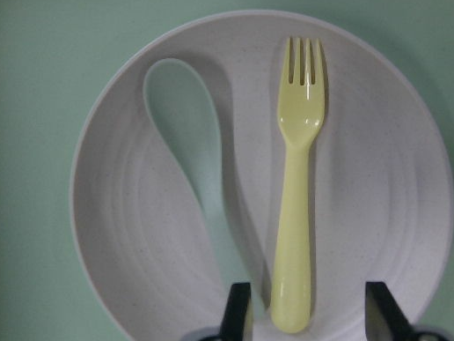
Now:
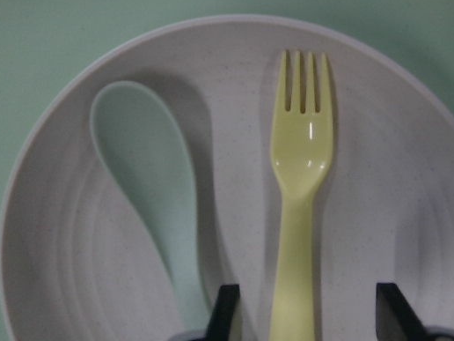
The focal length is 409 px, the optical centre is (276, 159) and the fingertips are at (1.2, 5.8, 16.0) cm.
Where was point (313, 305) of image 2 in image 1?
[309, 233]
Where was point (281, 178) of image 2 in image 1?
[285, 134]
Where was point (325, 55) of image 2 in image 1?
[319, 41]
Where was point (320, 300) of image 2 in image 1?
[314, 228]
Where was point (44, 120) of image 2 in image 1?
[110, 87]
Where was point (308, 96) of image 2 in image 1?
[306, 72]
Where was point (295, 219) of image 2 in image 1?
[295, 166]
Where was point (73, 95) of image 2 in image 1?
[132, 68]
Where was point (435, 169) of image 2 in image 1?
[401, 128]
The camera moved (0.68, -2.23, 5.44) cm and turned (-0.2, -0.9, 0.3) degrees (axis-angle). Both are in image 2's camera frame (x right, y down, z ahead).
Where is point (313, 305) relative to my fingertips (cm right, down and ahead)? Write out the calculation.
Same point in image 1: (309, 233)
Lens distortion: small
With the camera's turn undone = (309, 233) rotated by (0.2, 0.9, -0.3) degrees = (316, 231)
Shift in y = 231 − 305 = -74 px
Pixels from centre = 231 − 159 = 72 px
Depth = (focal length × move down − pixels from centre × move ahead) / shift = (409 × (-2.23) − 72 × 5.44) / (-74) = (-912.07 − 391.68) / (-74) = -1303.75 / (-74) = 17.6 cm
Right of the camera = (x − centre x) × depth / focal length = (313 − 276) × 17.6 / 409 = 1.6 cm
Down from the camera = (y − centre y) × depth / focal length = (305 − 159) × 17.6 / 409 = 6.3 cm
From the fingertips = (right, down, depth) − fingertips = (1.6, 6.3, 17.6) − (1.2, 5.8, 16.0) = (0.4, 0.5, 1.6) cm
Is that point where the fingertips would close? no
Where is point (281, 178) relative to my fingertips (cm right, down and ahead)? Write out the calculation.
Same point in image 1: (285, 134)
Lens distortion: small
With the camera's turn undone = (285, 134) rotated by (0.2, 0.9, -0.3) degrees = (291, 132)
Shift in y = 132 − 178 = -46 px
Pixels from centre = 132 − 159 = -27 px
Depth = (focal length × move down − pixels from centre × move ahead) / shift = (409 × (-2.23) − (-27) × 5.44) / (-46) = (-912.07 − (-146.88)) / (-46) = -765.19 / (-46) = 16.6 cm
Right of the camera = (x − centre x) × depth / focal length = (281 − 276) × 16.6 / 409 = 0.2 cm
Down from the camera = (y − centre y) × depth / focal length = (178 − 159) × 16.6 / 409 = 0.8 cm
From the fingertips = (right, down, depth) − fingertips = (0.2, 0.8, 16.6) − (1.2, 5.8, 16.0) = (-1.0, -5.0, 0.6) cm
Is that point where the fingertips would close? no
